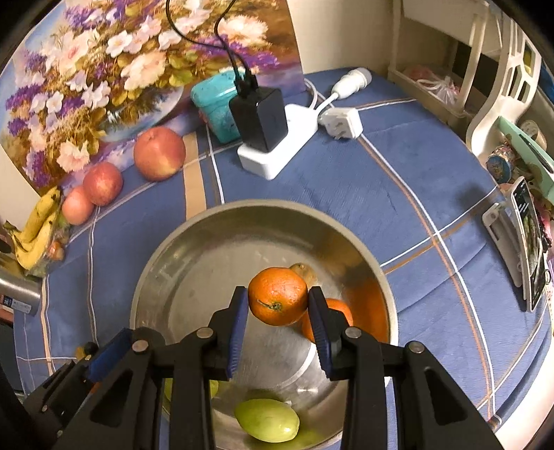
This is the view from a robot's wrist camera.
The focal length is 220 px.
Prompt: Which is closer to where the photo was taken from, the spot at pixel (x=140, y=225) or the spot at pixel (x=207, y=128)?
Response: The spot at pixel (x=140, y=225)

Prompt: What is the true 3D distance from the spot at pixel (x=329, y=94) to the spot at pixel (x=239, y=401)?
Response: Approx. 43.6 centimeters

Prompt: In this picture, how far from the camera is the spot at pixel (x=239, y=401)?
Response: Approx. 14.1 centimeters

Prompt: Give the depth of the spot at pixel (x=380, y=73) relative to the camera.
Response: Approx. 38.9 centimeters

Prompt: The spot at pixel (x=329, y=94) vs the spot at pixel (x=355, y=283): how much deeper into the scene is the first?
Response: Approx. 15.0 centimeters

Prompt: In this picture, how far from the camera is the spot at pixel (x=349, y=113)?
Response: Approx. 22.0 centimeters

